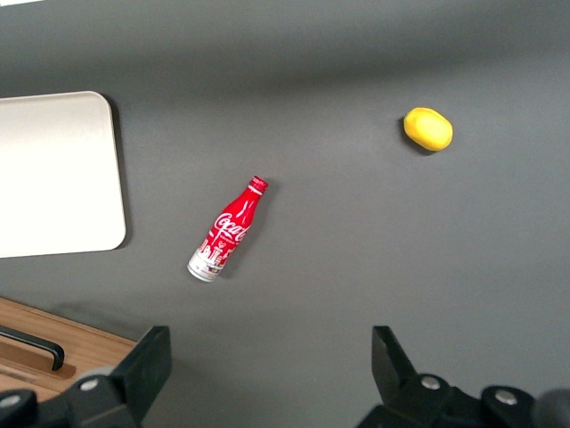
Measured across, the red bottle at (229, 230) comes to 53 mm.
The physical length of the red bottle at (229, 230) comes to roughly 191 mm.
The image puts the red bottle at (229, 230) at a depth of 545 mm.
